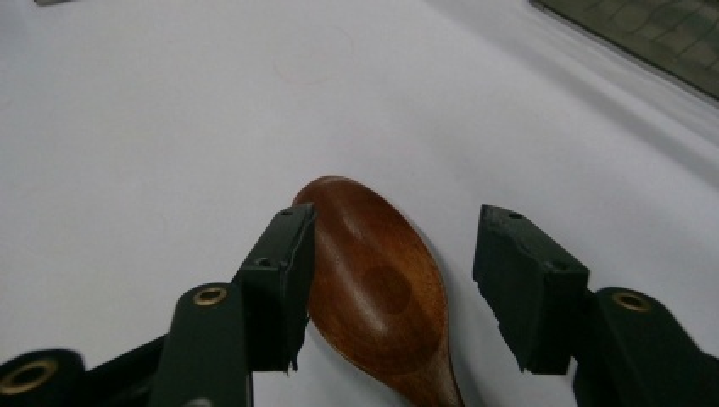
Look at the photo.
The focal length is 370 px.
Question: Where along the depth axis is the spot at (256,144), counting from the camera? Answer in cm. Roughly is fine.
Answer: 16cm

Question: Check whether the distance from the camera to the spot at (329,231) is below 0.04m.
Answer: No

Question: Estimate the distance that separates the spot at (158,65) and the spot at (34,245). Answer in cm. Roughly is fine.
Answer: 10cm

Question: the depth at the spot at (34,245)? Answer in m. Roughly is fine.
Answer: 0.15m

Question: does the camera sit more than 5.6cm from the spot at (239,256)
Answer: Yes

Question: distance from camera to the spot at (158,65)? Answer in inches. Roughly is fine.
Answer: 7in

